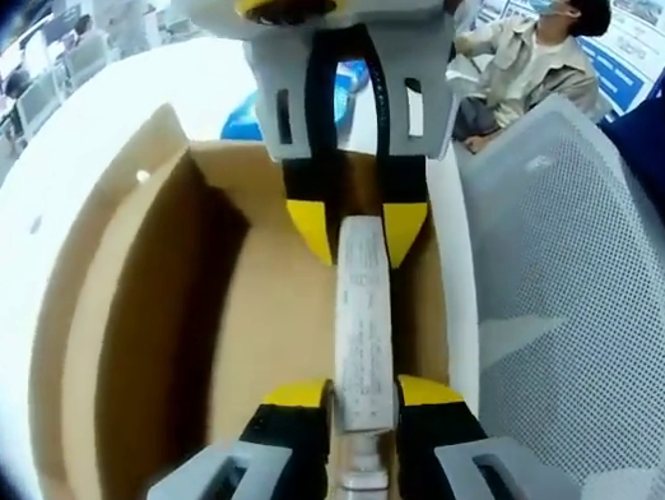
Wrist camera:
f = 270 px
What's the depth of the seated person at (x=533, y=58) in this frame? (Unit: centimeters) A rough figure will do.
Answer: 50 centimeters
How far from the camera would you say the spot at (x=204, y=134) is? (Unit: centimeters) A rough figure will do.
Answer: 29 centimeters
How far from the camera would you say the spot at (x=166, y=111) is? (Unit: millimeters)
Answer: 141 millimeters
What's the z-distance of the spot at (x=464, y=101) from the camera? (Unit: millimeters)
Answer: 847 millimeters
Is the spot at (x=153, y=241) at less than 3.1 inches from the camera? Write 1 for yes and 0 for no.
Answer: 0
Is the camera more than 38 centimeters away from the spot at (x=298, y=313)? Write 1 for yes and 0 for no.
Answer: 0
